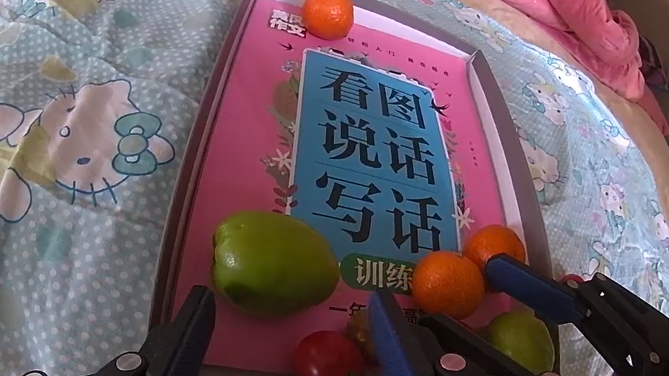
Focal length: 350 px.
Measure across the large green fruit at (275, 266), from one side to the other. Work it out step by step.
Actual size ~ 4.2 cm
Edges: (274, 316), (278, 213)
Size in the image = sqrt((278 - 274)**2 + (316 - 213)**2) = 103 px
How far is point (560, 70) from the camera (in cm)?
45.3
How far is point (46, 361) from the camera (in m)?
0.11
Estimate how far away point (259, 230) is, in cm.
13.4
